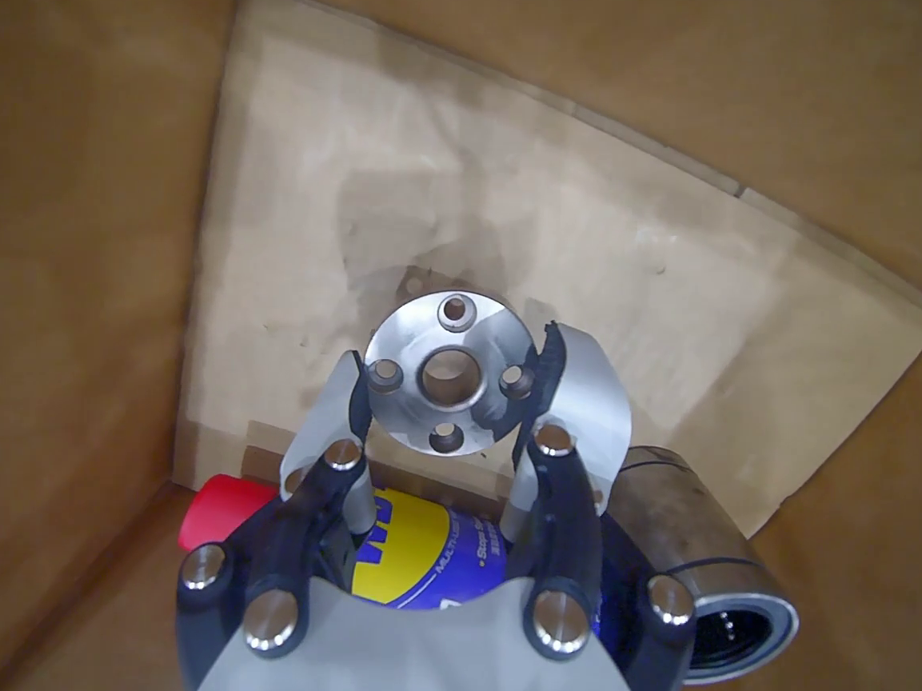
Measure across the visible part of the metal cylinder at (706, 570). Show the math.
Real size ~ 8.2 cm
Edge pixels: (650, 446), (751, 669)
Size in the image = sqrt((751 - 650)**2 + (669 - 446)**2) = 245 px
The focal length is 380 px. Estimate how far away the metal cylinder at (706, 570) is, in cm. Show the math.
Depth = focal length * real size / size in the image = 380 * 8.2 / 245 = 12.7 cm
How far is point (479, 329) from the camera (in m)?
0.11
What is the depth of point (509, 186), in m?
0.13
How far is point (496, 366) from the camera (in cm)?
11.5
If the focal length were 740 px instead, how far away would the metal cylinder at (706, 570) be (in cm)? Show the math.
Depth = focal length * real size / size in the image = 740 * 8.2 / 245 = 24.8 cm
